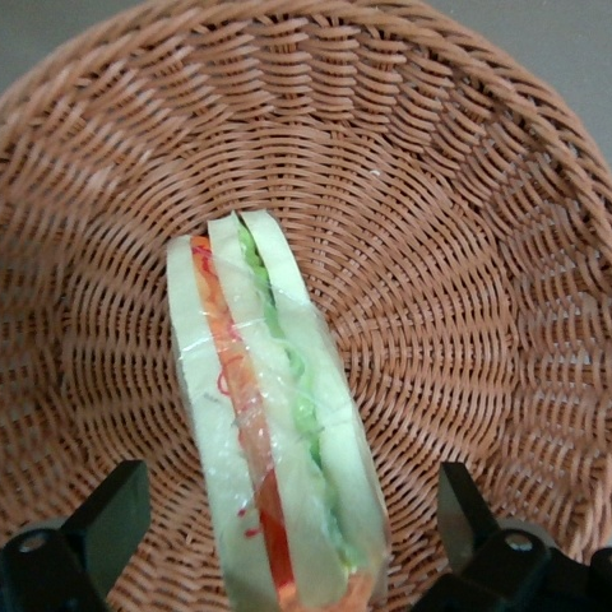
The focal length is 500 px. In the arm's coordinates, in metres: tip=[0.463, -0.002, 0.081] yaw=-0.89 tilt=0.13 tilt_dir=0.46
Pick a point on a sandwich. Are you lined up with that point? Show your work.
Sandwich: pixel (267, 420)
Where the gripper would land: (297, 471)
Offset right in the picture ≈ -0.008 m
Offset up in the picture ≈ 0.021 m
Picture right, in the arm's axes = (cos(yaw), sin(yaw)) = (cos(-0.89), sin(-0.89)) = (0.629, -0.777)
Picture up, in the arm's axes = (-sin(yaw), cos(yaw)) = (0.777, 0.629)
Move = offset right × picture right + offset up × picture up = -0.008 × (0.629, -0.777) + 0.021 × (0.777, 0.629) = (0.011, 0.019) m
Goal = tip + move = (0.463, -0.002) + (0.011, 0.019) = (0.474, 0.017) m
Length of the move = √(0.011² + 0.019²) = 0.022 m
Lined up (within 0.02 m)? 0.022 ≥ 0.02, so no
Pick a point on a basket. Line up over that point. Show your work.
Basket: pixel (495, 293)
Where the gripper would land: (297, 471)
Offset right in the picture ≈ 0.091 m
Offset up in the picture ≈ 0.057 m
Picture right, in the arm's axes = (cos(yaw), sin(yaw)) = (cos(-0.89), sin(-0.89)) = (0.629, -0.777)
Picture up, in the arm's axes = (-sin(yaw), cos(yaw)) = (0.777, 0.629)
Move = offset right × picture right + offset up × picture up = 0.091 × (0.629, -0.777) + 0.057 × (0.777, 0.629) = (0.102, -0.035) m
Goal = tip + move = (0.463, -0.002) + (0.102, -0.035) = (0.565, -0.037) m
Length of the move = √(0.102² + (-0.035)²) = 0.108 m
Lined up before moving (within 0.02 m)? 0.108 ≥ 0.02, so no
